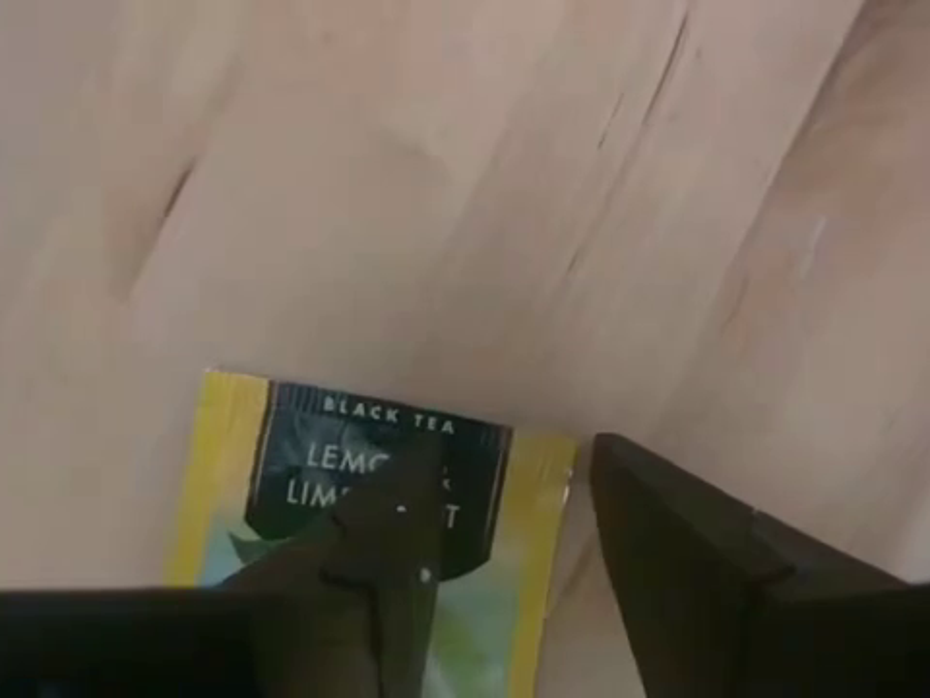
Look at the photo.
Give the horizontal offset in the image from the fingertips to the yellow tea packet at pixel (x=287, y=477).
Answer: Looks like 4.2 centimetres left.
